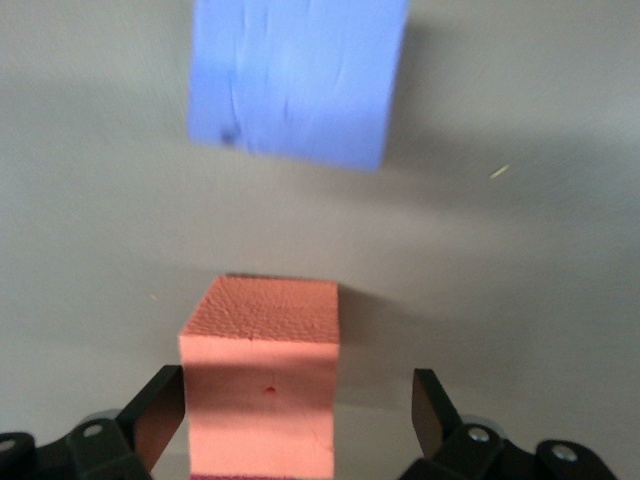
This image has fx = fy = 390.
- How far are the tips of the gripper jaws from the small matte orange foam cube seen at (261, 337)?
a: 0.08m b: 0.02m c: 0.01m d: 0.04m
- d
